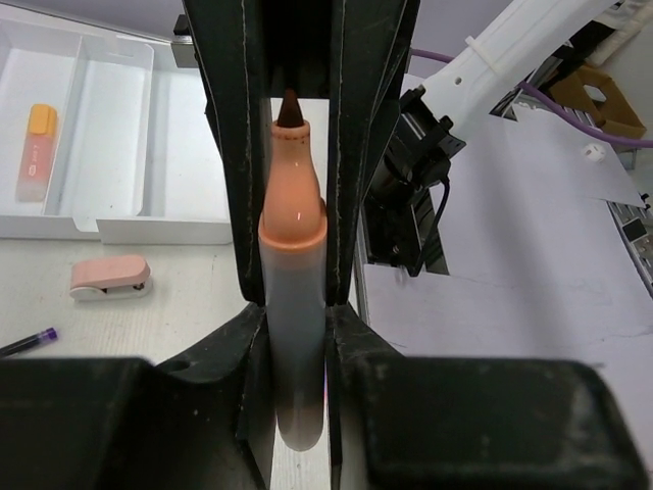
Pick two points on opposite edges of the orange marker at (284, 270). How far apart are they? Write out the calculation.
Actual size ≈ 1.3 cm
Endpoints: (263, 270), (323, 270)
Size in pixels = 323 - 263 = 60 px
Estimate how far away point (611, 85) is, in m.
2.222
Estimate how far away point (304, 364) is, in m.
0.106
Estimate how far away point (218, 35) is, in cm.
8.3
